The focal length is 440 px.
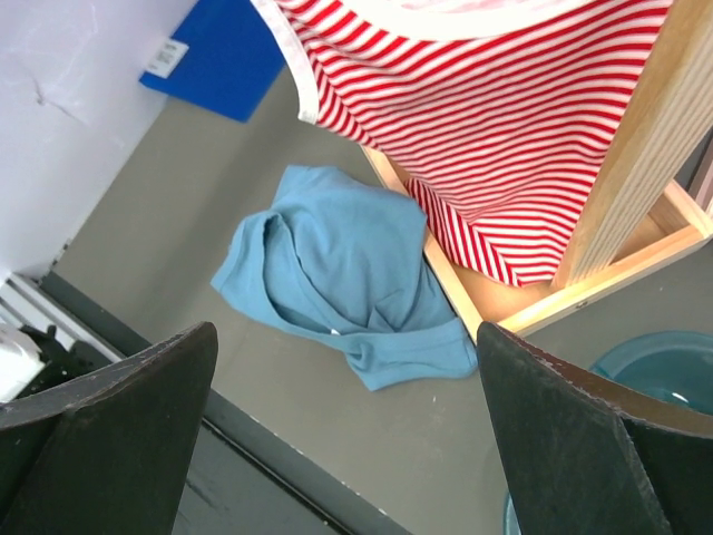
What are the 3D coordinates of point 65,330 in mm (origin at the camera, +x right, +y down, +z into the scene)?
(-422, 86, 625)

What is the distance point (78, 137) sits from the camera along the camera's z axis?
2.317 feet

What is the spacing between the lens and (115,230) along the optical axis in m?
0.668

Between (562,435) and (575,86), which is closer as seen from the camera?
(562,435)

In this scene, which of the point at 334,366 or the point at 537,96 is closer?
the point at 537,96

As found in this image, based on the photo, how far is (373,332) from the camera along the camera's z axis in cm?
46.7

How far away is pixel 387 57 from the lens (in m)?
0.254

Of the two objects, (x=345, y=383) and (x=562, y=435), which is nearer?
(x=562, y=435)

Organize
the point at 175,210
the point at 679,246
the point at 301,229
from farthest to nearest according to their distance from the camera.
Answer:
1. the point at 175,210
2. the point at 301,229
3. the point at 679,246

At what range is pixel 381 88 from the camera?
0.282 meters

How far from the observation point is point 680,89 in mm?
168

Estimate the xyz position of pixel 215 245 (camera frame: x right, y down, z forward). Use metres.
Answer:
(-0.194, -0.035, 0.601)

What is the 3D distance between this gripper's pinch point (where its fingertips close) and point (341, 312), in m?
0.345

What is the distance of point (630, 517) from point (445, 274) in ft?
1.236

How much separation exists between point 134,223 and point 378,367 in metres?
0.446

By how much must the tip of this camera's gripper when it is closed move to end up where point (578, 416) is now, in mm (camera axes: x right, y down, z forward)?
(47, 8, -65)

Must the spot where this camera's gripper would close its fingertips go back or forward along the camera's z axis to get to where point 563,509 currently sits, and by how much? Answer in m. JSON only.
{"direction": "back", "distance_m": 0.059}

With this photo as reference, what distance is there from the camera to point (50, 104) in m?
0.654

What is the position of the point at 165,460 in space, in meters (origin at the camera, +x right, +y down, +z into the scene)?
(-0.048, 0.048, 0.108)

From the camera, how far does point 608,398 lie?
3.32 inches

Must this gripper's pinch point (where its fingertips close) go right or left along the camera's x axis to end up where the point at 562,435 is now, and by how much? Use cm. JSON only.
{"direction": "right", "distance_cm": 4.6}

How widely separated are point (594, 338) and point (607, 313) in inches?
1.13

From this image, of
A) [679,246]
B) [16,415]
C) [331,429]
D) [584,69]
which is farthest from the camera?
[331,429]

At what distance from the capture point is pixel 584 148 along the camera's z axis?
1.035 feet

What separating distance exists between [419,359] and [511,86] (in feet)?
0.878

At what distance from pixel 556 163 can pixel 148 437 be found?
33.9 centimetres

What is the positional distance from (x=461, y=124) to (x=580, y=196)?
119 mm
